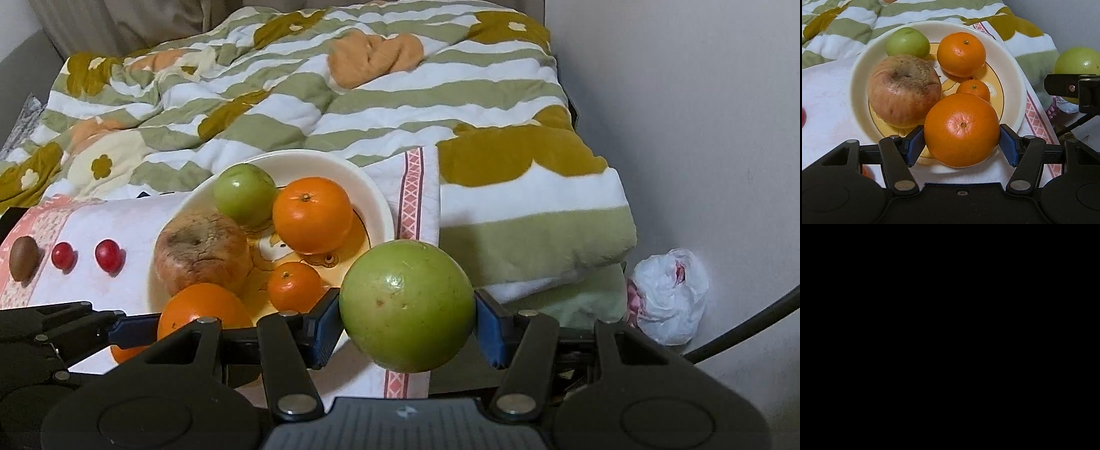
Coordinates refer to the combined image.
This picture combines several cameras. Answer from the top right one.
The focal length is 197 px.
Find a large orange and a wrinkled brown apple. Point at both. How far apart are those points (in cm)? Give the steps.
Large orange: pixel (962, 129), depth ≈ 12.3 cm
Wrinkled brown apple: pixel (904, 90), depth ≈ 15.6 cm
Gap in the image plane ≈ 5.3 cm
Depth gap = 15.6 − 12.3 = 3.3 cm
Total distance = √(gap in the image plane² + depth gap²) = √(5.3² + 3.3²) = 6.2 cm
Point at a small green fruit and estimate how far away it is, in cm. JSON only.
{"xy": [908, 43], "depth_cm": 21.4}
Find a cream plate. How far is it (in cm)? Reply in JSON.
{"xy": [1016, 85], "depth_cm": 22.7}
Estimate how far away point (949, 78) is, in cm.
24.7
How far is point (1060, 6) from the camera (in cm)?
64.2
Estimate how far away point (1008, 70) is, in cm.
24.3
